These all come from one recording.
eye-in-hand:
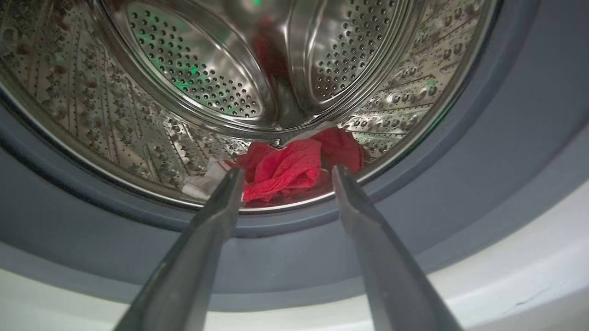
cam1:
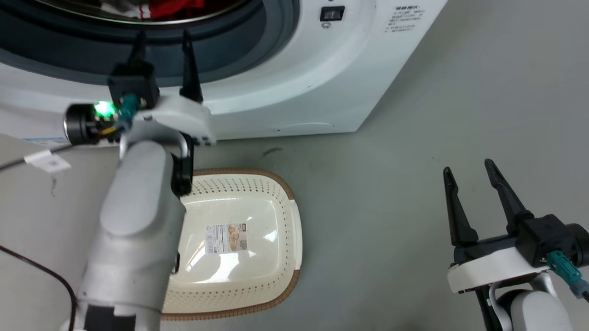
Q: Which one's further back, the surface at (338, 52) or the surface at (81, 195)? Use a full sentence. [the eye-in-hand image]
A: Between the surface at (338, 52) and the surface at (81, 195), the more distant from the lens is the surface at (338, 52).
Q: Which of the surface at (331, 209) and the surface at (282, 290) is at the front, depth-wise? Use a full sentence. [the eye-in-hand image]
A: When the surface at (331, 209) and the surface at (282, 290) are compared by distance to the camera, the closer is the surface at (282, 290).
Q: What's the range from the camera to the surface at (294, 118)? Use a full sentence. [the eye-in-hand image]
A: Along the camera's viewing axis, the surface at (294, 118) is 520 millimetres out.
